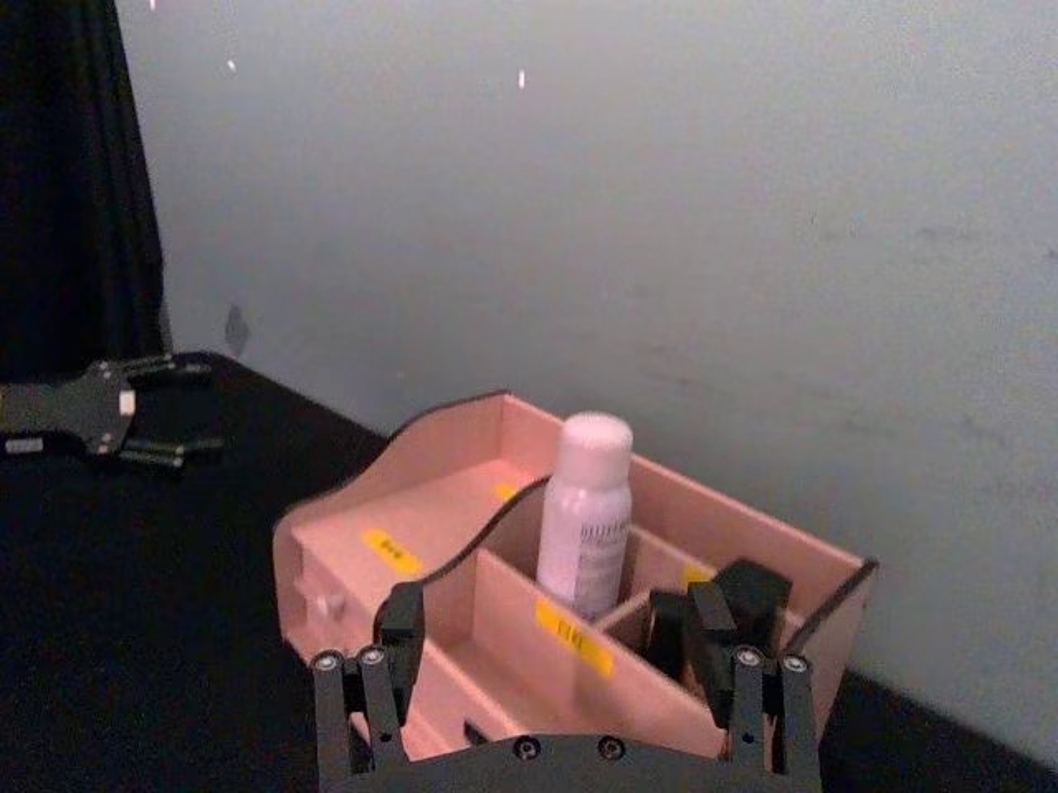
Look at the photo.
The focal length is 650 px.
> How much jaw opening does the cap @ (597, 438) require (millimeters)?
34 millimeters
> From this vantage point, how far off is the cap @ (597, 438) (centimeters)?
30.3 centimeters
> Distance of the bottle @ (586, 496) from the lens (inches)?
12.2 inches
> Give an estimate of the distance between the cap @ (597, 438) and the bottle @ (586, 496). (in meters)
0.029 meters
